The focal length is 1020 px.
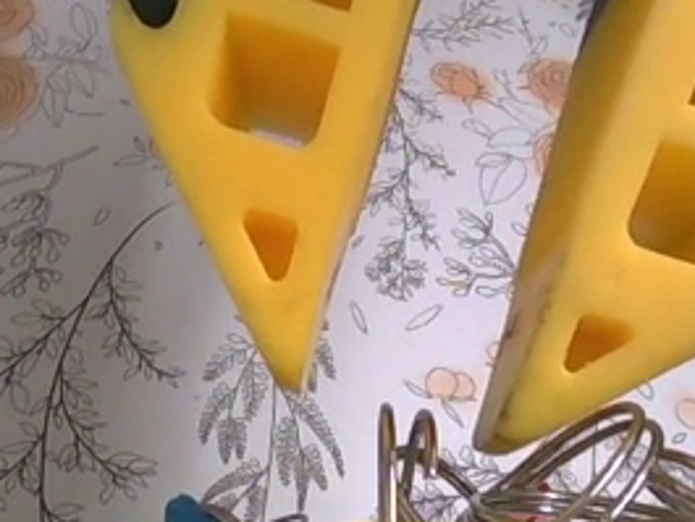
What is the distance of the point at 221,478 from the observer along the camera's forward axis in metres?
0.252

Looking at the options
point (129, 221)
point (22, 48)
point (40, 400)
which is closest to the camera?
point (40, 400)

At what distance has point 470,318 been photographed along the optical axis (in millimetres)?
293

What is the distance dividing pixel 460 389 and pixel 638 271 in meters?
0.189

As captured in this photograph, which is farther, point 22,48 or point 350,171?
point 22,48

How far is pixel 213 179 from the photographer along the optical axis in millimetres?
92

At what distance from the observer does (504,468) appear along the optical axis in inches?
10.29

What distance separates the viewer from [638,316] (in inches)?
3.62

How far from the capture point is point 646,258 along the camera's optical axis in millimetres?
91

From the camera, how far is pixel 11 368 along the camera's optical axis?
10.39 inches

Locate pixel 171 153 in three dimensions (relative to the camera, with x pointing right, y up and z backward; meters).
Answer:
(-0.016, 0.010, -0.092)

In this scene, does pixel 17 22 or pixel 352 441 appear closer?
pixel 352 441

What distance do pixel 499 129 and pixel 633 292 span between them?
26.2cm

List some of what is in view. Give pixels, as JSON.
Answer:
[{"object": "thin silver wire keyring", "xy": [389, 478]}]

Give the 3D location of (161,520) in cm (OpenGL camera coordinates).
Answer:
(-4.3, -6.0, -24.2)

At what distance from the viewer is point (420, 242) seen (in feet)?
1.016

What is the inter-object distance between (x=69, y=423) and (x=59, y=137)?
4.03 inches

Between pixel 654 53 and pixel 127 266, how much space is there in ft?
0.723
